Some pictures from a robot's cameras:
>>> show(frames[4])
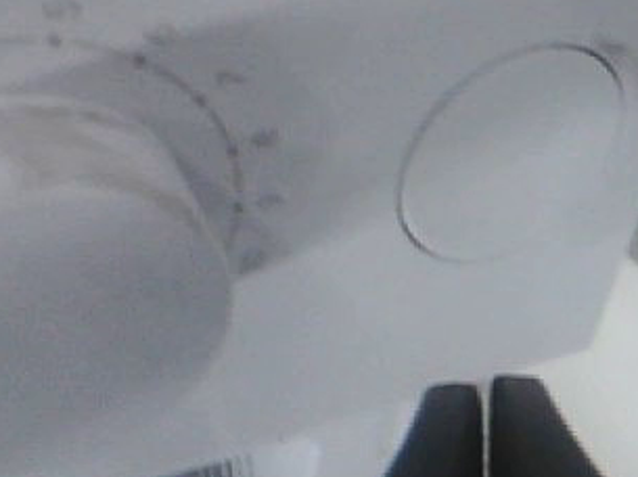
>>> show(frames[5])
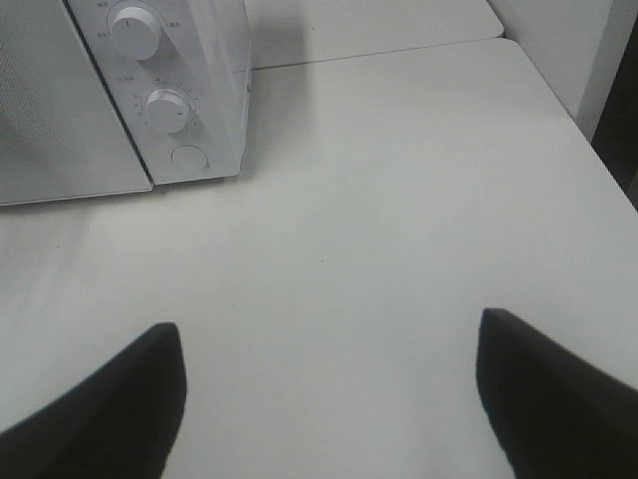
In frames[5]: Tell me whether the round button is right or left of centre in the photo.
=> left
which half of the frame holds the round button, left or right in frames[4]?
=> right
